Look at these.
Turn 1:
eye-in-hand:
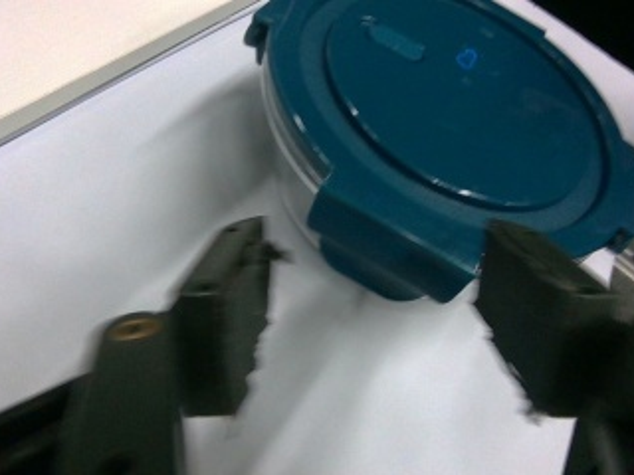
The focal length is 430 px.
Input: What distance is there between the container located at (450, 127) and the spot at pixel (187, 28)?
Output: The vector from the container located at (450, 127) to the spot at pixel (187, 28) has a length of 6.0 in.
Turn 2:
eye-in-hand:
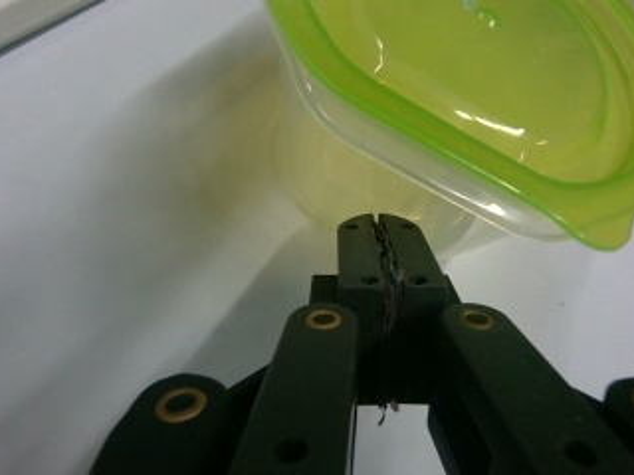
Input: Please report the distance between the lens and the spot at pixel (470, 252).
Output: The distance between the camera and the spot at pixel (470, 252) comes out to 5.3 in.
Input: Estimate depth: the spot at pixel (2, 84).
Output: The range from the camera to the spot at pixel (2, 84) is 4.7 in.
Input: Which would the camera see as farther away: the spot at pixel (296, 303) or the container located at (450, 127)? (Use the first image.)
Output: Ranking the spot at pixel (296, 303) and the container located at (450, 127) by depth, the farther comes out as the spot at pixel (296, 303).
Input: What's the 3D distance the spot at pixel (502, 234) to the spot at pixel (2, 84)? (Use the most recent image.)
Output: The vector from the spot at pixel (502, 234) to the spot at pixel (2, 84) has a length of 6.3 in.
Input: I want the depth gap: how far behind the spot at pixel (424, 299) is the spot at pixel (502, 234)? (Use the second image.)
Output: The spot at pixel (502, 234) is more remote from the camera than the spot at pixel (424, 299) by 2.7 in.
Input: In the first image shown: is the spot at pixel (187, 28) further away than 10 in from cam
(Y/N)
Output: N
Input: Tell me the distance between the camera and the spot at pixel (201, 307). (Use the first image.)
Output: The picture puts the spot at pixel (201, 307) at a depth of 2.9 in.
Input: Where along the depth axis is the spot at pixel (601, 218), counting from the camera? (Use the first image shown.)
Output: Along the camera's viewing axis, the spot at pixel (601, 218) is 5.2 in out.
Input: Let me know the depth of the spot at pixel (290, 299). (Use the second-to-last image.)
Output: The distance between the lens and the spot at pixel (290, 299) is 6.7 in.
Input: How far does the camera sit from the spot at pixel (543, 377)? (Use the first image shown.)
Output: The depth of the spot at pixel (543, 377) is 2.9 in.
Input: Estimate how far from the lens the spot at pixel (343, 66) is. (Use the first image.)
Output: The spot at pixel (343, 66) lies at roughly 5.1 in from the camera.
